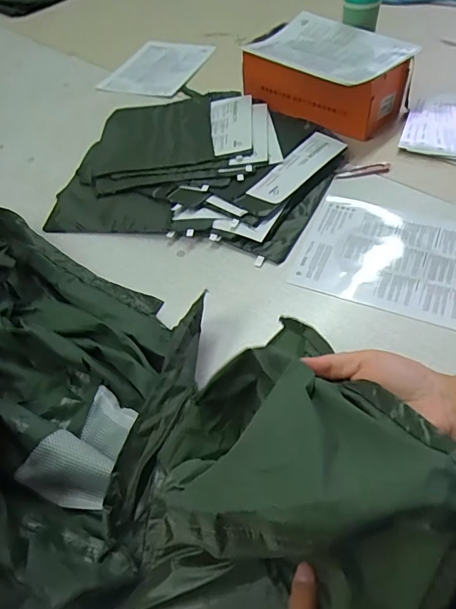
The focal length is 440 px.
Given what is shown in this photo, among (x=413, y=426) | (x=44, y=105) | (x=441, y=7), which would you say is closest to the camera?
(x=413, y=426)

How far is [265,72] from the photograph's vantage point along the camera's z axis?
2.820 feet

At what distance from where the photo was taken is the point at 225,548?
0.254 metres

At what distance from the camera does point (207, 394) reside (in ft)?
1.336

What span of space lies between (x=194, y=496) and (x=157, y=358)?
29.7cm

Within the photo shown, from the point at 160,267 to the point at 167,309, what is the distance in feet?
0.276

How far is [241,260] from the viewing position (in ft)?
2.228

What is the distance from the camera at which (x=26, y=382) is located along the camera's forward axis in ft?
1.819

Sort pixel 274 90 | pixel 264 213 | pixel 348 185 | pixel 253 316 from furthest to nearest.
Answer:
1. pixel 274 90
2. pixel 348 185
3. pixel 264 213
4. pixel 253 316

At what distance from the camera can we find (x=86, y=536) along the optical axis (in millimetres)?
449

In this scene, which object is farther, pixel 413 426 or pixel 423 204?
pixel 423 204

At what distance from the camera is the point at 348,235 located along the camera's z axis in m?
0.703

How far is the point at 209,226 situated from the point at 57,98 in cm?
63.8

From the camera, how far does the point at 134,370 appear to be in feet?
1.684

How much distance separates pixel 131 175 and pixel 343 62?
1.478ft

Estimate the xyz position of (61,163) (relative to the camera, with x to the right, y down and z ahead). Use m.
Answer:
(-0.334, -0.285, 0.889)

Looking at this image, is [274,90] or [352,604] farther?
[274,90]

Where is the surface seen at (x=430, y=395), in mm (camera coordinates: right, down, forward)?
(143, 64, 312)

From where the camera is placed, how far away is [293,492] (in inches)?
9.29

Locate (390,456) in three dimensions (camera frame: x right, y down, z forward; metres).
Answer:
(0.086, 0.080, 0.233)

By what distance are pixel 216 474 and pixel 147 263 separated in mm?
477

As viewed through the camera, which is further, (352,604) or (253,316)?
(253,316)

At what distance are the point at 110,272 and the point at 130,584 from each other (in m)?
0.428
